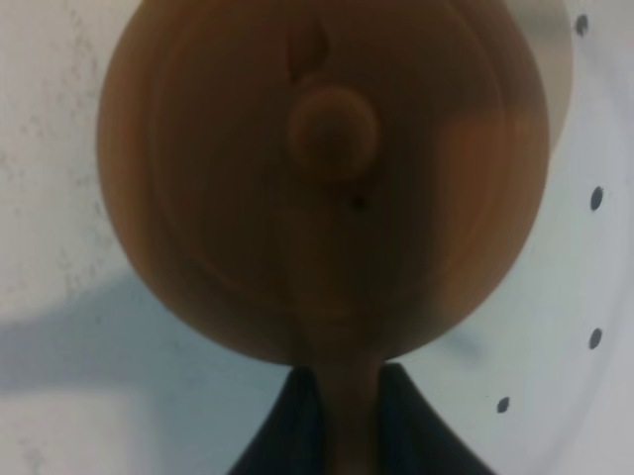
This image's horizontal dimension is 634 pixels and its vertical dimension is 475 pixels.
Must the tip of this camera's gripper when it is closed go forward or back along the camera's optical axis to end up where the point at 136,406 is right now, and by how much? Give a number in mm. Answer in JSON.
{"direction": "forward", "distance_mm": 67}

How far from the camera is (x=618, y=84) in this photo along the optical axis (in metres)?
0.273

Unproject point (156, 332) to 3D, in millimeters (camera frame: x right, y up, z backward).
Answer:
(-49, -28, -183)

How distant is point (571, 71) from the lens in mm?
251

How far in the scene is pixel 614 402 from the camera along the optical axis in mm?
337

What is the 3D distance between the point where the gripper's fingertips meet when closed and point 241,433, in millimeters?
101

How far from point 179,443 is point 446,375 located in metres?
0.116

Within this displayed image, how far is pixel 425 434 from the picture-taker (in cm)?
8.8

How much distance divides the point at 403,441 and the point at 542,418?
9.62 inches

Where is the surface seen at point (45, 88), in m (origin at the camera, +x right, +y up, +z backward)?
(-0.069, 0.039, -0.155)

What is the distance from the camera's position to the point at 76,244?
167mm

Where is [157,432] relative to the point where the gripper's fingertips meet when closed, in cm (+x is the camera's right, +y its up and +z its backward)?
(-5.5, -3.0, -7.2)

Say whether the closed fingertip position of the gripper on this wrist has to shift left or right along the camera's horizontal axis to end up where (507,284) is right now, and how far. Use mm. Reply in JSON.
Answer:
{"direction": "right", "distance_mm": 79}

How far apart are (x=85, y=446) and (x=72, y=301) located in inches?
1.83

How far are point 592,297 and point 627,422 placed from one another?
0.336 feet

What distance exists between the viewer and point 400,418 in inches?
3.67

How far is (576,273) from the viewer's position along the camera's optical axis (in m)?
0.286

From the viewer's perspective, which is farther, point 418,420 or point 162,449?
point 162,449

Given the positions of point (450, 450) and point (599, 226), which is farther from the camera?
point (599, 226)

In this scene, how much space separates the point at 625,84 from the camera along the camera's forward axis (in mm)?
276

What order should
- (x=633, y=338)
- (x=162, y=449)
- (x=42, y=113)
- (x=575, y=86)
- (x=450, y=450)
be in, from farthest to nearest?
1. (x=633, y=338)
2. (x=575, y=86)
3. (x=162, y=449)
4. (x=42, y=113)
5. (x=450, y=450)

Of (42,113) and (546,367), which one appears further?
(546,367)

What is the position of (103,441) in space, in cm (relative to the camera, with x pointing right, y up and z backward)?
(-6.4, -6.1, -18.4)

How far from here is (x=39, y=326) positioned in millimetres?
167

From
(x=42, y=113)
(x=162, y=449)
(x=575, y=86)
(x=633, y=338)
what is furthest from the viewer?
(x=633, y=338)

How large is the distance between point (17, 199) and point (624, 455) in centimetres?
35.8
